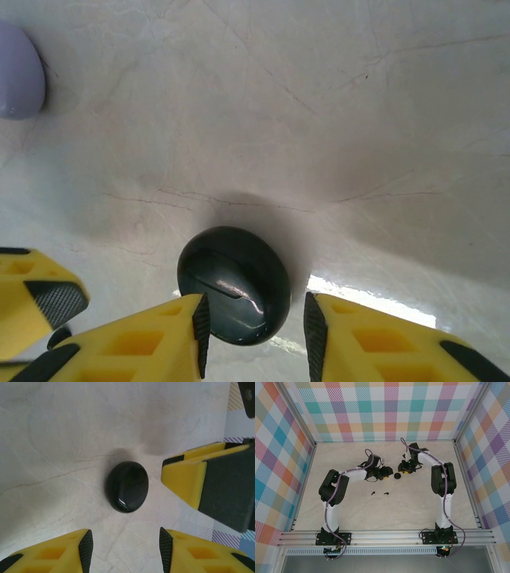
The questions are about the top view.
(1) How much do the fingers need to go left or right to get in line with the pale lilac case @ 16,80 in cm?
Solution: left 11.6
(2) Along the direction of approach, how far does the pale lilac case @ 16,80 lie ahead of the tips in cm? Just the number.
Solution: 9.0
